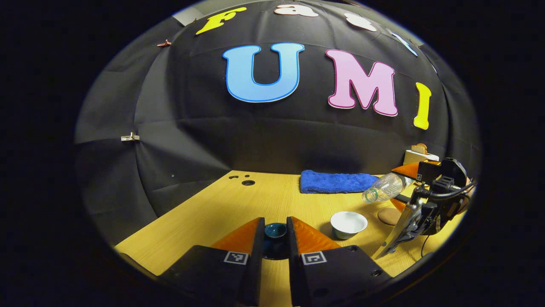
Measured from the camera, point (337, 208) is 330 mm away.
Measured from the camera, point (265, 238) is 106 mm away.
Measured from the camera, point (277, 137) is 538 mm away.
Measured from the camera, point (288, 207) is 355 mm away.
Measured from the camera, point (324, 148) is 524 mm away.
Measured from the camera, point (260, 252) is 73 mm away.
